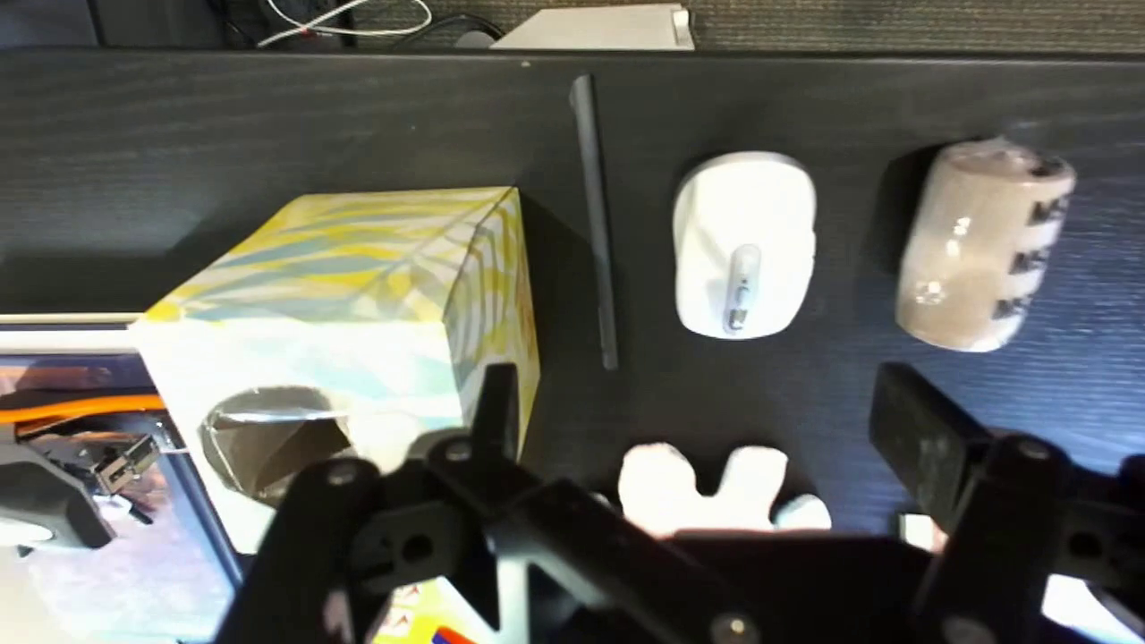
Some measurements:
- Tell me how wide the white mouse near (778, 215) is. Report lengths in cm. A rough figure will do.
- Approx. 6 centimetres
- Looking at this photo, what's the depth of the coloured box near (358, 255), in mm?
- Approx. 250 millimetres
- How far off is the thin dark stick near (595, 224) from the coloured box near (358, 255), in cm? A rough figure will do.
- Approx. 11 centimetres
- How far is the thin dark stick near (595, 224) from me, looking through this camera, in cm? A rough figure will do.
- Approx. 31 centimetres
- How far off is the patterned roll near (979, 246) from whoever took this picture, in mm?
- Approx. 260 millimetres
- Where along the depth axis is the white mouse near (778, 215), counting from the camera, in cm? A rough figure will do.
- Approx. 27 centimetres
